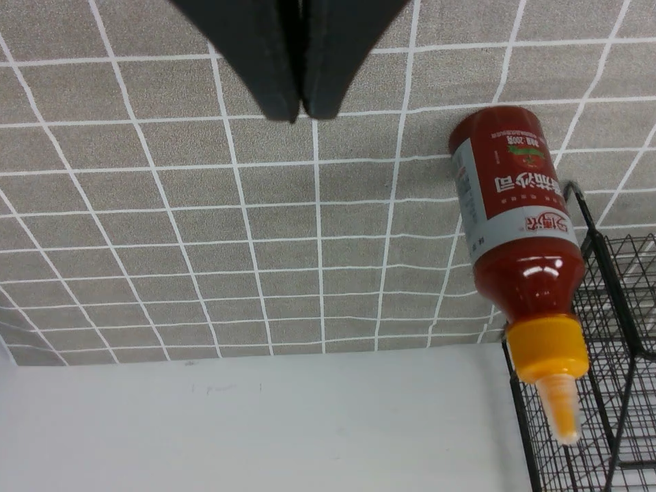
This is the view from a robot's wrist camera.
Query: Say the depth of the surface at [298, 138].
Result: 14.2 in
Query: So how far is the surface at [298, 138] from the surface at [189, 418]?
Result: 12.6 in
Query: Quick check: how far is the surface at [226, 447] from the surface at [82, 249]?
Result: 8.6 in
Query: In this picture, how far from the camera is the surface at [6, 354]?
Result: 23.8 in
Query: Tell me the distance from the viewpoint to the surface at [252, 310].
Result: 20.8 in
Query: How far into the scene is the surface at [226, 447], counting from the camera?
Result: 21.6 in
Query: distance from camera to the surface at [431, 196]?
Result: 16.0 in
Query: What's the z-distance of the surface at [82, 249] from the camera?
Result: 17.8 in
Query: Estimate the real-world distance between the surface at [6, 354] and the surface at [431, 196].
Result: 17.7 in
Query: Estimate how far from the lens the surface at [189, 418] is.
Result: 22.3 in
